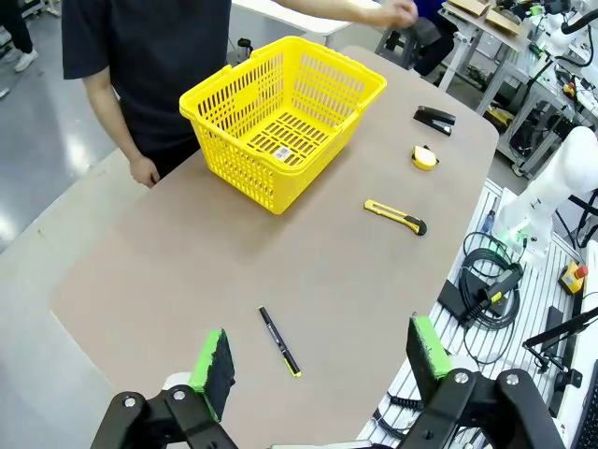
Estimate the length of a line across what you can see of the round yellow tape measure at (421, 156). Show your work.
Actual span ≈ 6.7 cm
Edges: (414, 148), (433, 168)
Apparent span = √((433 - 414)² + (168 - 148)²) = 28 px
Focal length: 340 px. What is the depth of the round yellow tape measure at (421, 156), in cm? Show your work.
Depth = focal length × actual span / apparent span = 340 × 6.7 / 28 = 81.4 cm
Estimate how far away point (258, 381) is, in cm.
50.7
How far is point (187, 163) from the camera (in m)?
0.700
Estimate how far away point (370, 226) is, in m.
0.685
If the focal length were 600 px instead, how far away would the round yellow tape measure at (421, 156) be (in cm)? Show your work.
Depth = focal length × actual span / apparent span = 600 × 6.7 / 28 = 143.6 cm
